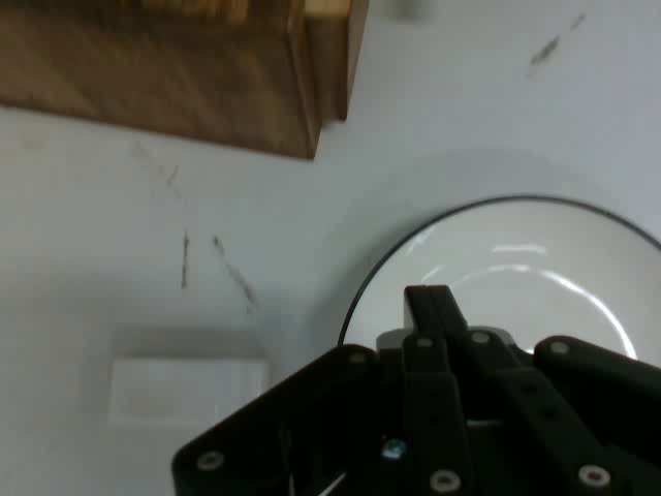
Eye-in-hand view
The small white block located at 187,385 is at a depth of 30 cm.
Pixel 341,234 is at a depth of 32 cm.
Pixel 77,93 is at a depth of 29 cm.
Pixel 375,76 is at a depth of 33 cm.
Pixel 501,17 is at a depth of 34 cm.
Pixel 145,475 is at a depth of 30 cm.
